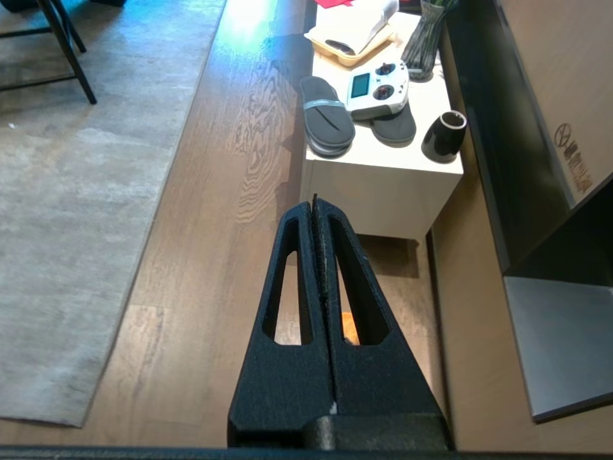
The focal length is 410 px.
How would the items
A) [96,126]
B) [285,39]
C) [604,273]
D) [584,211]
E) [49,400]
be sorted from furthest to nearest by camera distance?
[285,39]
[96,126]
[49,400]
[604,273]
[584,211]

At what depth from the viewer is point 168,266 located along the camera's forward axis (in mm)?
1217

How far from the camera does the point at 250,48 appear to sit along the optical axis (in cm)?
187.8

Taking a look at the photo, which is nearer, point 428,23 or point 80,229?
point 428,23

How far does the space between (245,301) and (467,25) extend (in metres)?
1.02

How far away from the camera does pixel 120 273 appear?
1.18 meters

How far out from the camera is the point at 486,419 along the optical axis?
90.4 cm

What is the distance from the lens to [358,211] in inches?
45.17

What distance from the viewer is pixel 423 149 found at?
1025mm

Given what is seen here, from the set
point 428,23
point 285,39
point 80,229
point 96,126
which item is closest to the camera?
point 428,23

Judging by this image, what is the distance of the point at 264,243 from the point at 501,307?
69.9cm

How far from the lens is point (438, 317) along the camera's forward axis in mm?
1206

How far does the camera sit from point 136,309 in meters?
1.13

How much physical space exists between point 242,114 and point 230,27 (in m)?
0.64

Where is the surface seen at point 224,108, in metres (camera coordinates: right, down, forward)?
(-0.339, -0.492, 1.627)

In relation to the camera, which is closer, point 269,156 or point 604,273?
point 604,273

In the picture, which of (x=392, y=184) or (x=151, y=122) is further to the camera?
(x=151, y=122)

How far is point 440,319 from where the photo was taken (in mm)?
1176

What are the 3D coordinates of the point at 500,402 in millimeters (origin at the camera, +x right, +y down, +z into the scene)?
(400, 358, 867)

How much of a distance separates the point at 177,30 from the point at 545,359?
1950 mm

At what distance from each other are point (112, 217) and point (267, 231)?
0.51 m

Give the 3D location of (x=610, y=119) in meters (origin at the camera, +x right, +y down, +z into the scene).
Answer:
(0.478, -0.174, 0.667)

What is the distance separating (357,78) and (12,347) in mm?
1175
